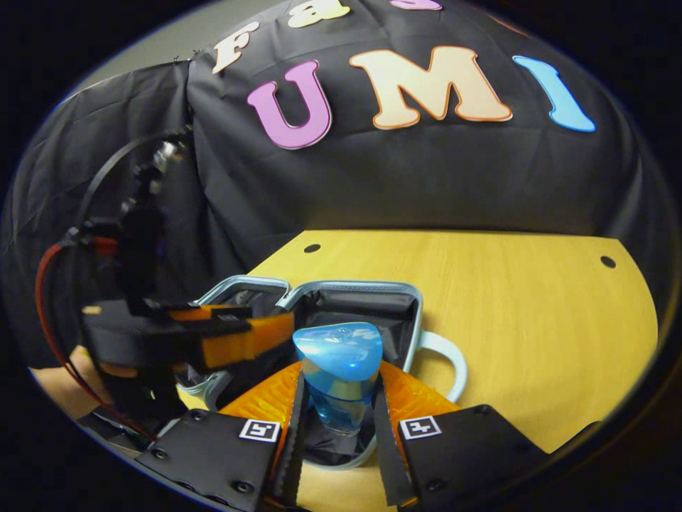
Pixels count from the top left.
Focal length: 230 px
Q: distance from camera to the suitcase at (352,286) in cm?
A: About 40.1 centimeters from the camera.
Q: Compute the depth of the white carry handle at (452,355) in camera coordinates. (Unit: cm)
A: About 27.1 centimeters.
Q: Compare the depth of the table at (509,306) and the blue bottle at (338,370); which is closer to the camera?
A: It's the blue bottle.
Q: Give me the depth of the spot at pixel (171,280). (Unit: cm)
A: 75.4 centimeters, roughly.
